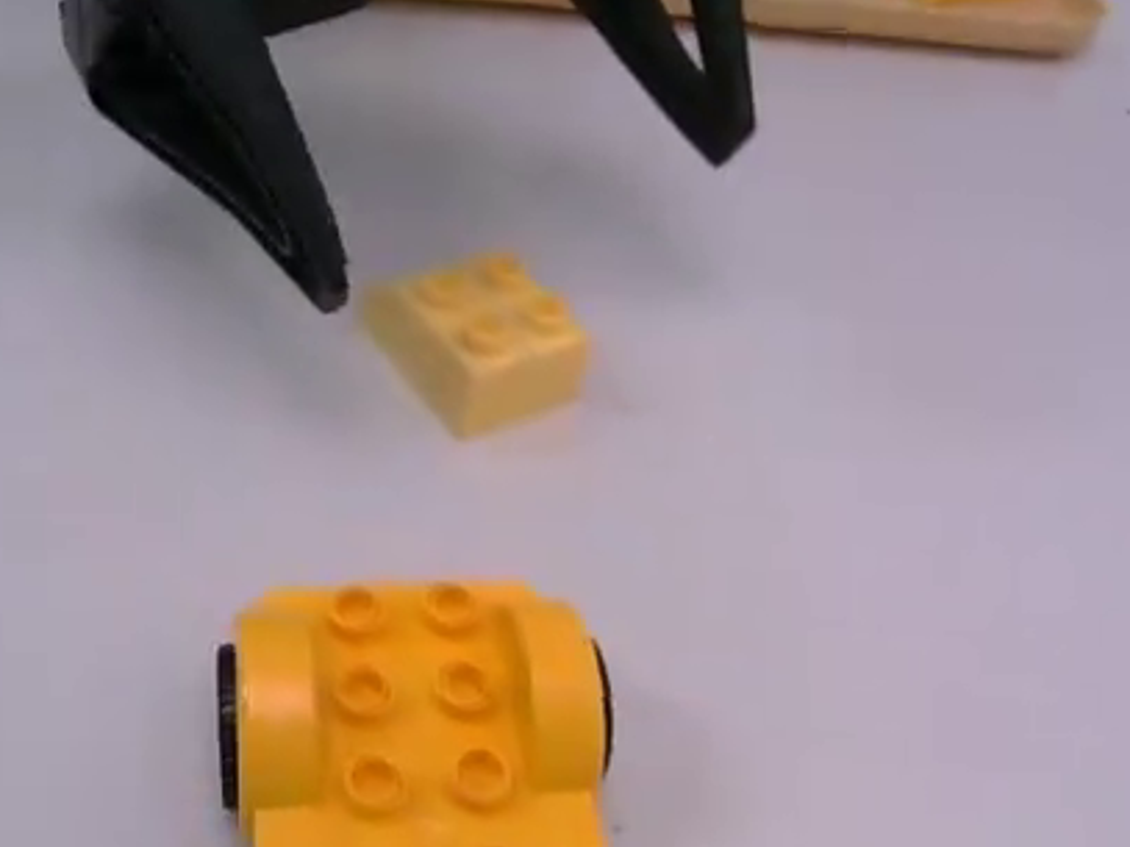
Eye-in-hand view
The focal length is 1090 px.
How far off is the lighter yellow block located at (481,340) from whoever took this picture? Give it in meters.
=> About 0.23 m.
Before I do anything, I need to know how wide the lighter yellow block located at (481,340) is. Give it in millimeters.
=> Best guess: 40 mm.
